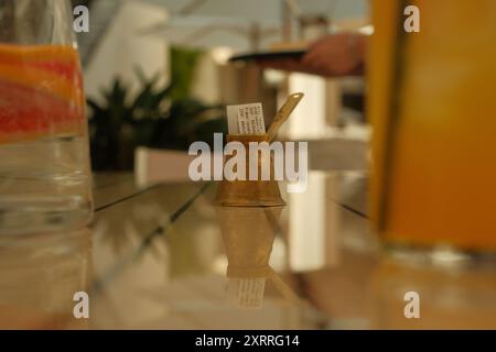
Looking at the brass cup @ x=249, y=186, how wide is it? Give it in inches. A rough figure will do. 3
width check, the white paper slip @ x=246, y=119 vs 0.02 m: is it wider yes
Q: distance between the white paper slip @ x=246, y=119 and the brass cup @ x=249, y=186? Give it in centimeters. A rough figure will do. 7
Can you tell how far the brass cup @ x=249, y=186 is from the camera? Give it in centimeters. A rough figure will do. 103
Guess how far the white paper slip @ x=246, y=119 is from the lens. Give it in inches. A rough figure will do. 40
